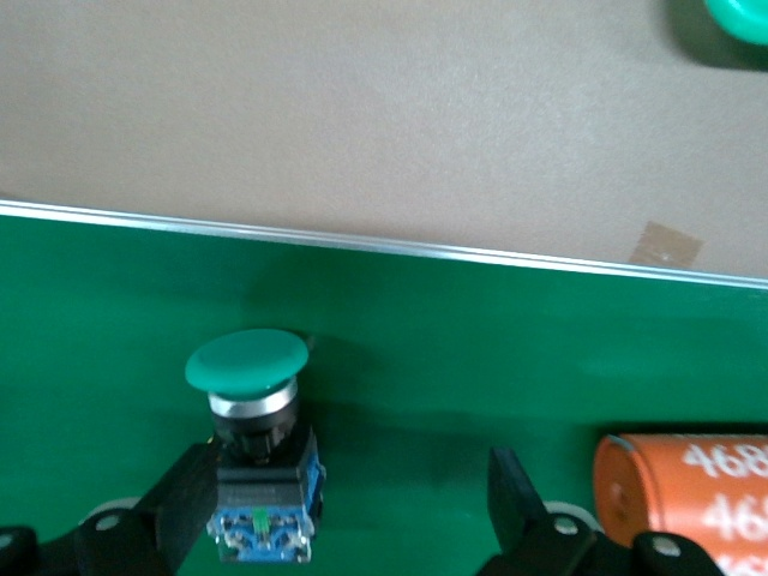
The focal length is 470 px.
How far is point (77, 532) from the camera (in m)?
0.103
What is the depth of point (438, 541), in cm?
18.5
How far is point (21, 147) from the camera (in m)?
0.224
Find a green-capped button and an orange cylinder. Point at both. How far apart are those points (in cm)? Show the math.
Green-capped button: pixel (241, 365), depth ≈ 15.4 cm
Orange cylinder: pixel (694, 486), depth ≈ 14.8 cm
Offset across the image ≈ 15.2 cm
Depth offset = 15.4 − 14.8 = 0.6 cm
Total distance = √(offset across the image² + depth offset²) = √(15.2² + 0.6²) = 15.2 cm
